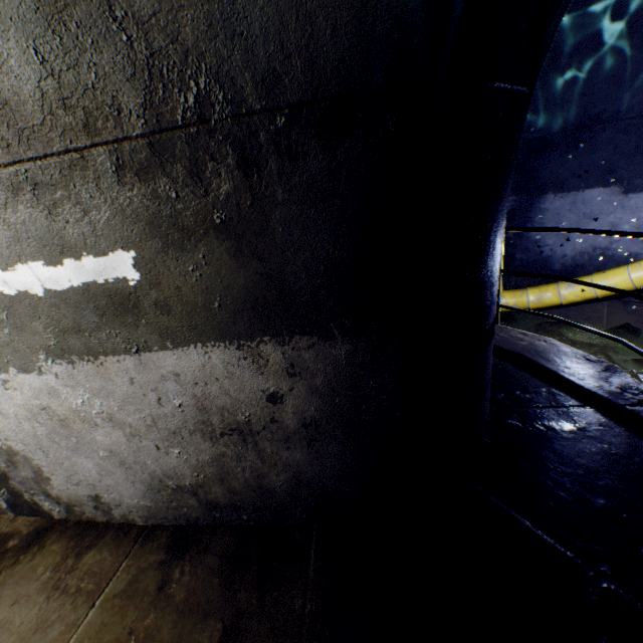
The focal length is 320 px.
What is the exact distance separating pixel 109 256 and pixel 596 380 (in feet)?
12.6

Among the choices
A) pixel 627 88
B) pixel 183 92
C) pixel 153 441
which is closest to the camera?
pixel 183 92

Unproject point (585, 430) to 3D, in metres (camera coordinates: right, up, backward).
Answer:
(1.99, -0.82, -2.42)

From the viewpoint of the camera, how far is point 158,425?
1868mm

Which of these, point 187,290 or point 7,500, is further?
point 7,500

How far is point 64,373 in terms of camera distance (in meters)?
1.78

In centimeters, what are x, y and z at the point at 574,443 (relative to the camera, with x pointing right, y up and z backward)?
(183, -88, -233)

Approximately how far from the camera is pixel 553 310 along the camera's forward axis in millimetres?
5910

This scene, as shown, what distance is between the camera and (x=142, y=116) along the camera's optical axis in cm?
112

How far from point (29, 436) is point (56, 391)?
0.55m

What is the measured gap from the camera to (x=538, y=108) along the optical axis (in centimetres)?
528

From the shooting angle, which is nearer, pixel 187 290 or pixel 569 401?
pixel 187 290

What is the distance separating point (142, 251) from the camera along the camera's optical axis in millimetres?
1406

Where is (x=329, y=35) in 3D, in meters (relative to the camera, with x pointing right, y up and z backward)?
(0.02, 0.88, -0.99)

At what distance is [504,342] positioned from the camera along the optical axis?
3.78 m

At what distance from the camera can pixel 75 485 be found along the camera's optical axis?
2221 millimetres

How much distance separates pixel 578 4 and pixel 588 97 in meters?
1.29

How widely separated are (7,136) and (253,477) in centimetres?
196

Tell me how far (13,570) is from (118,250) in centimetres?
235

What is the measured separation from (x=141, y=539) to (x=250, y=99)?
8.71 feet

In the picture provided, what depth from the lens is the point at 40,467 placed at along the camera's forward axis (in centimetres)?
221

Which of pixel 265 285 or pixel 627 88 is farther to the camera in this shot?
pixel 627 88

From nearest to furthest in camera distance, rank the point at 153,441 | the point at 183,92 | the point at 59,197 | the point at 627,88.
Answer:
the point at 183,92 → the point at 59,197 → the point at 153,441 → the point at 627,88
